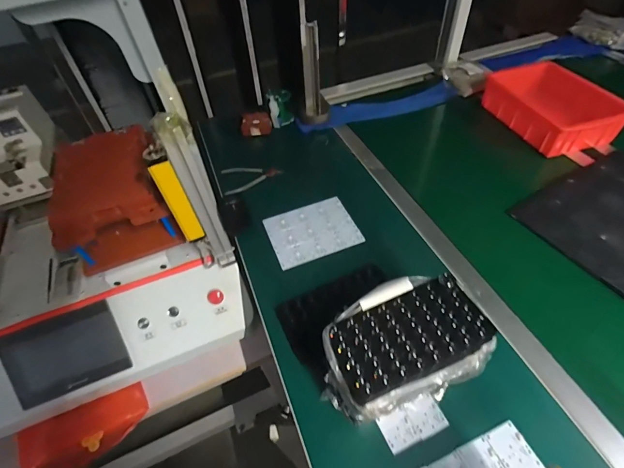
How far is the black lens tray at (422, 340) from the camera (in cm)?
44.4
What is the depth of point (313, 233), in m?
0.715
